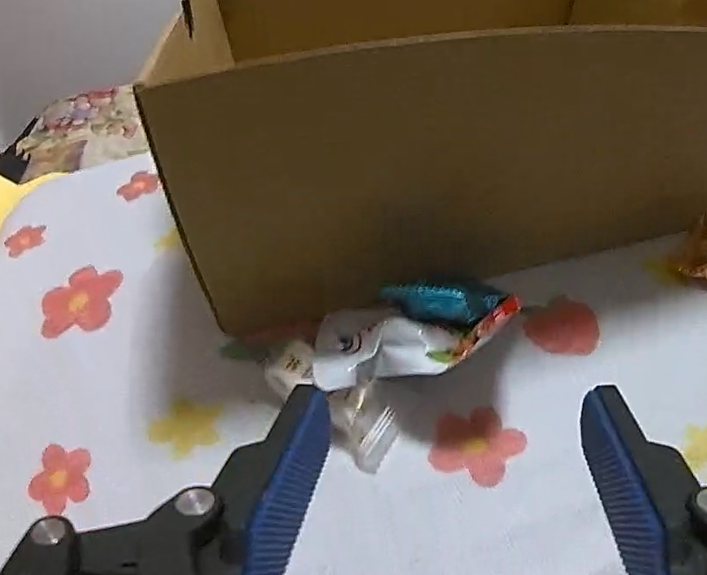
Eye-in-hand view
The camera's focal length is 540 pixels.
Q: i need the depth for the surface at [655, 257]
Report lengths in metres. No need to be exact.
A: 0.24 metres
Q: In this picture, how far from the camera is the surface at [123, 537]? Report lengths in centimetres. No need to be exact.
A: 7 centimetres
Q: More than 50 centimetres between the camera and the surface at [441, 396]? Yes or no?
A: No
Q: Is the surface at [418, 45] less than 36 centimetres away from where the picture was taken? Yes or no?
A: Yes
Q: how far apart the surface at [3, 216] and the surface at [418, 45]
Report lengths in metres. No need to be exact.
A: 0.60 metres
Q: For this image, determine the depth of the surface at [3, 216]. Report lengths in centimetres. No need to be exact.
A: 55 centimetres
